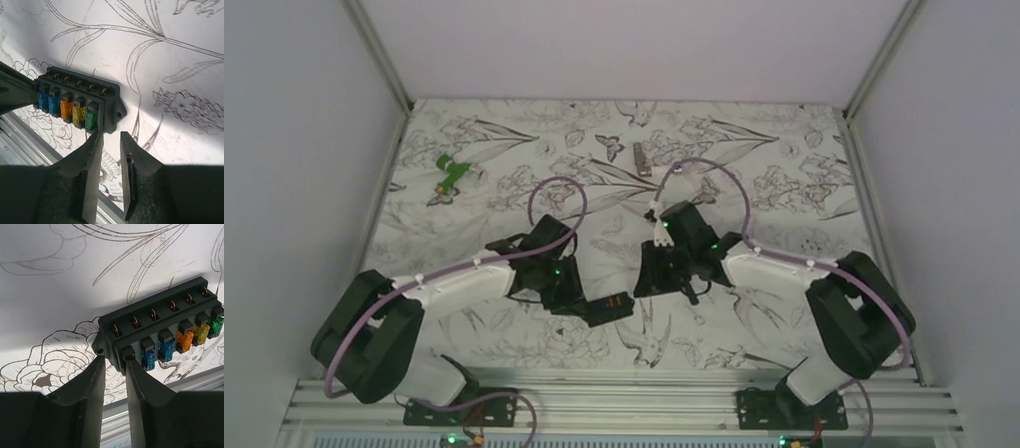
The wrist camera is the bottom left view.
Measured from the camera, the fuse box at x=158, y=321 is 5.6 in away.
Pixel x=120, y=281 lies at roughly 5.3 in from the camera.
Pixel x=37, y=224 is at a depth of 3.7 in.
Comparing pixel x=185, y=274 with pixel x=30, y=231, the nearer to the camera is pixel x=30, y=231.
